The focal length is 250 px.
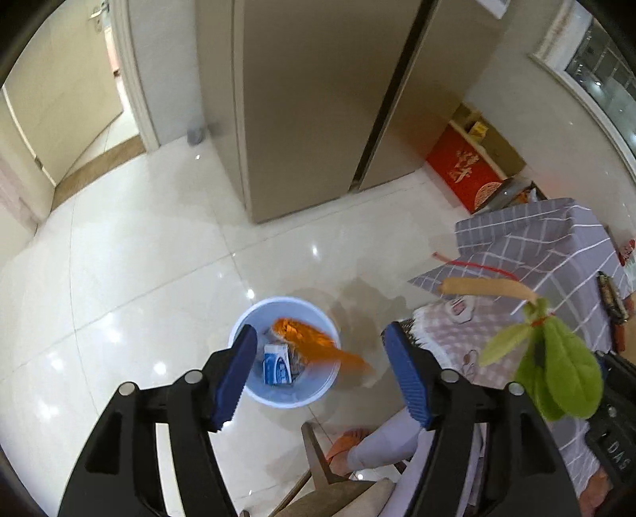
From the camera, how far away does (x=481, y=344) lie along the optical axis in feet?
0.902

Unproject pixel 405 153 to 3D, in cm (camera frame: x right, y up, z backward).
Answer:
(36.2, 47.8, -92.6)

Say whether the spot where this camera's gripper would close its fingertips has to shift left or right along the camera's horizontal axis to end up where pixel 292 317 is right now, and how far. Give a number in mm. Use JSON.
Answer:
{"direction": "left", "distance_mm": 72}

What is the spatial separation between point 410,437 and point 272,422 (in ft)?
1.539

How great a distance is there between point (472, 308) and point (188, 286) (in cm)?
81.5

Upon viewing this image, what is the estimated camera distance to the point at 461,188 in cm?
111.5

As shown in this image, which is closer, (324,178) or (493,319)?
(493,319)

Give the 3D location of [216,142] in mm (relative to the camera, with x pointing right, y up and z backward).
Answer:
(-458, 540, -912)

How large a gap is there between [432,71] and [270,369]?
104.3cm

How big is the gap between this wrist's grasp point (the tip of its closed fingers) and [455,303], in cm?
24.8

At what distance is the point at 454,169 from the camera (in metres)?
1.094

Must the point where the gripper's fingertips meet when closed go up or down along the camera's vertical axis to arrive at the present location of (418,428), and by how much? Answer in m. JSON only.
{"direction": "down", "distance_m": 0.241}

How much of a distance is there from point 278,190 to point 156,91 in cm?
83.4

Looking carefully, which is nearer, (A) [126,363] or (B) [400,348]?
(B) [400,348]

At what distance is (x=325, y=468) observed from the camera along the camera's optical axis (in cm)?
36.4

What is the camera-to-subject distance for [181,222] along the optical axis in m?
0.844

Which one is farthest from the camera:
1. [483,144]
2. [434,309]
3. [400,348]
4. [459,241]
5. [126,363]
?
[483,144]

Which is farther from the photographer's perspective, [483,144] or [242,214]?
[483,144]

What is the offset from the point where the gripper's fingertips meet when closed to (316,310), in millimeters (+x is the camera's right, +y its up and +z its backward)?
(-10, -65, -404)

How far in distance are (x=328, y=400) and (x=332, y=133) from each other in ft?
2.655

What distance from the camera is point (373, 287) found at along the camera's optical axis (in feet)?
2.854

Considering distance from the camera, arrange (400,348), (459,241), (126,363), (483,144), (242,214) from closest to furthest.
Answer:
(400,348) < (459,241) < (126,363) < (242,214) < (483,144)

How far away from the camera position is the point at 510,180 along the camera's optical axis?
910 millimetres

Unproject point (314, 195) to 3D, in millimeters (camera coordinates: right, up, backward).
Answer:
(-24, 259, -886)

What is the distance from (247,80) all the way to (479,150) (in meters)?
1.040

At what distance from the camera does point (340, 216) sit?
96.9cm

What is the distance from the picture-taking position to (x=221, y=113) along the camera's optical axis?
612 millimetres
